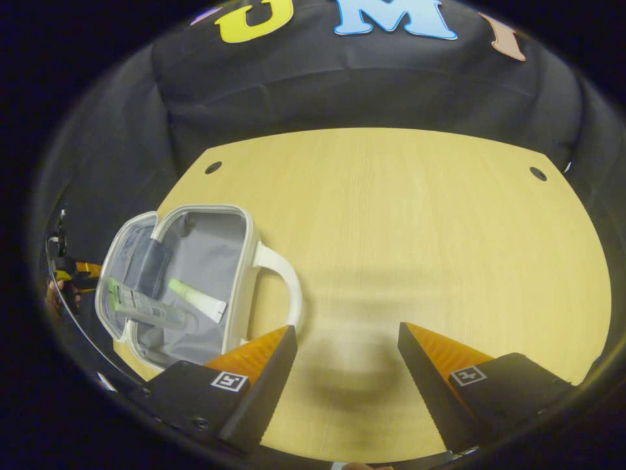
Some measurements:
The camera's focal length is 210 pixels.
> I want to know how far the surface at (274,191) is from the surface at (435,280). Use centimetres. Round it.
Approximately 30 centimeters.
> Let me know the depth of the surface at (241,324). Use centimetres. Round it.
Approximately 20 centimeters.
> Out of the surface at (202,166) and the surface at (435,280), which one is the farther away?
The surface at (202,166).
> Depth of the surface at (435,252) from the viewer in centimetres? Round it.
Approximately 23 centimeters.
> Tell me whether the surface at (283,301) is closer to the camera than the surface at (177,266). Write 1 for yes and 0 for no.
1
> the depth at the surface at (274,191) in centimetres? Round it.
Approximately 36 centimeters.
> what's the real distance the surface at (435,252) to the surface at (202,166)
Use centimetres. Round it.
Approximately 61 centimeters.
